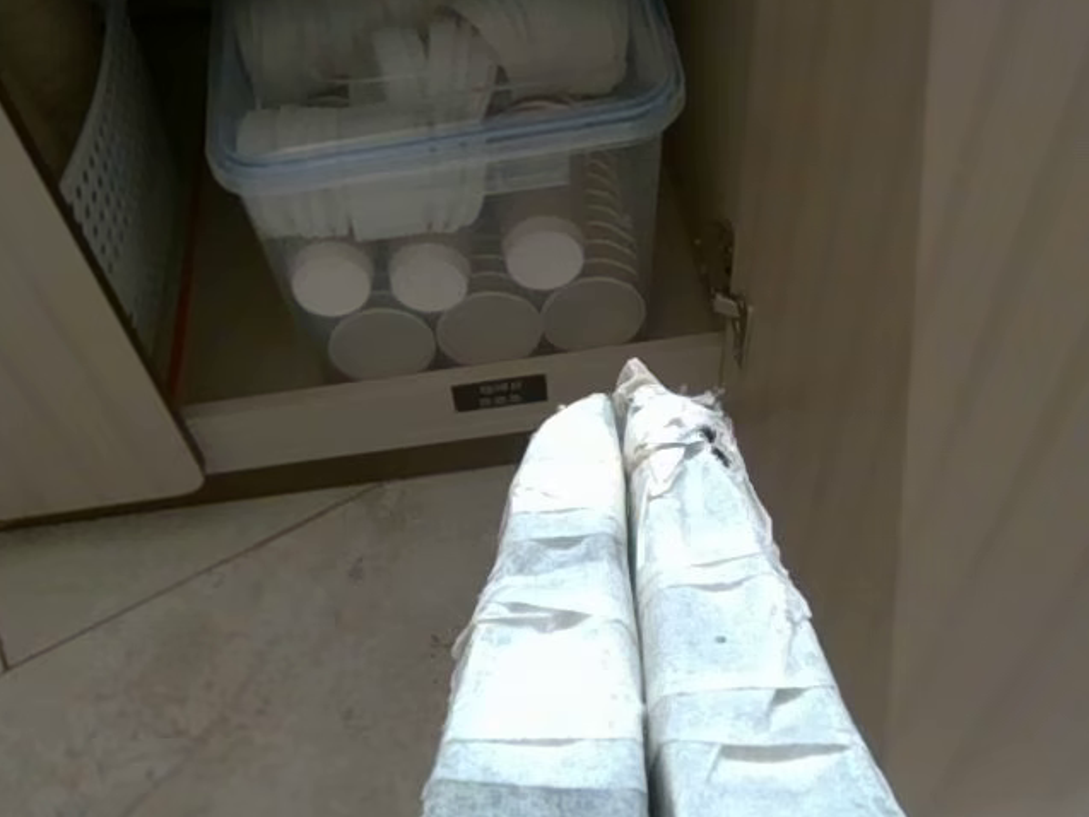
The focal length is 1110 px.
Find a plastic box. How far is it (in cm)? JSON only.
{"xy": [447, 82], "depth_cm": 74.2}
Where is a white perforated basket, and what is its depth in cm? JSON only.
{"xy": [120, 176], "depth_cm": 80.5}
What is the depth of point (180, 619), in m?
0.85
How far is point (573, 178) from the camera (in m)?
0.71
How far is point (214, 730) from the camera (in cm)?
79.1
